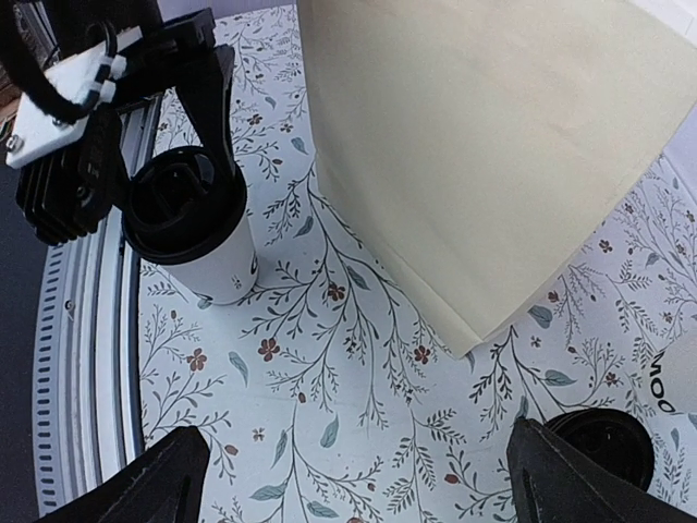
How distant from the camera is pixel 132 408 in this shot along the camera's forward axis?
0.859 feet

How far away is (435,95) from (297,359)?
0.22 m

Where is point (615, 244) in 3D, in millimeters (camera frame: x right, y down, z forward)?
(288, -15, 331)

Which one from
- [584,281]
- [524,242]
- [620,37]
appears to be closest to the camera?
[620,37]

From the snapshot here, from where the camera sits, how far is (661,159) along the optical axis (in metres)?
0.40

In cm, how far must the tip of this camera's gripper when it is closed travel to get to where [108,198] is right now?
11.1

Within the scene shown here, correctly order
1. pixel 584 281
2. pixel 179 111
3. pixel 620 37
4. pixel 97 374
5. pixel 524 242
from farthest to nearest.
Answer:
pixel 179 111, pixel 584 281, pixel 97 374, pixel 524 242, pixel 620 37

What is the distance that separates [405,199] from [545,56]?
138mm

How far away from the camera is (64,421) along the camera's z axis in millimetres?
249

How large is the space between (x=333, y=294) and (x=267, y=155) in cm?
18.0

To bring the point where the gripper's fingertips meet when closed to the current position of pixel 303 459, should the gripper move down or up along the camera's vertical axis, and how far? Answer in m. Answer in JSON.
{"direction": "down", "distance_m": 0.096}

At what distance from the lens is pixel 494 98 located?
116mm

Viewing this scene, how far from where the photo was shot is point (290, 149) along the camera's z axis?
15.43 inches

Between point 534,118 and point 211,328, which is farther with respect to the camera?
point 211,328

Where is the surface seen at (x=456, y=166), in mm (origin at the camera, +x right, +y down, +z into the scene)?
(48, -41, 158)

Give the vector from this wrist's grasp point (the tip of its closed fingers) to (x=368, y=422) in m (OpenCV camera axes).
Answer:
(0.013, 0.070, 0.168)

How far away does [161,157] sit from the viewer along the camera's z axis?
21.9 cm

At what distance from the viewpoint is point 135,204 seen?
205 millimetres

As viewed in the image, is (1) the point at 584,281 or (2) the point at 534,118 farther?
(1) the point at 584,281

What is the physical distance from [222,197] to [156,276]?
0.16 metres

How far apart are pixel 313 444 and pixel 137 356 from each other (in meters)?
0.17

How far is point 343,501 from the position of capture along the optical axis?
0.23 m

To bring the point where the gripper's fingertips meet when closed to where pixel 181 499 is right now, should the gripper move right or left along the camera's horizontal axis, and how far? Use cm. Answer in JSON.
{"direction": "left", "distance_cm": 4.7}

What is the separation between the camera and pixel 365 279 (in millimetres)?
317

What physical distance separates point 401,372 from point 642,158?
235 millimetres

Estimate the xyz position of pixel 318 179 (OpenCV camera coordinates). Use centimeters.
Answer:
(-3.0, -7.7, 35.4)

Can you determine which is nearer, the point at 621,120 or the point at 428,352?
the point at 621,120
